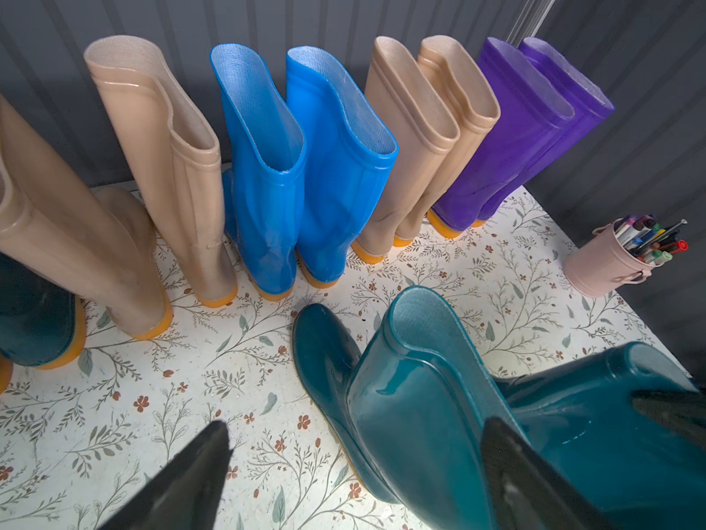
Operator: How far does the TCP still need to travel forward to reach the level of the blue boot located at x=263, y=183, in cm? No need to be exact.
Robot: Projected onto the approach axis, the distance from the fingertips to the blue boot located at x=263, y=183 comes to 18 centimeters.
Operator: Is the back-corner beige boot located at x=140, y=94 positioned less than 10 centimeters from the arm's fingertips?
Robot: No.
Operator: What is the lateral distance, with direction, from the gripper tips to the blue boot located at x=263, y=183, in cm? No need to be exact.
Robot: The left/right displacement of the blue boot located at x=263, y=183 relative to the tool tip is 7 centimeters left.
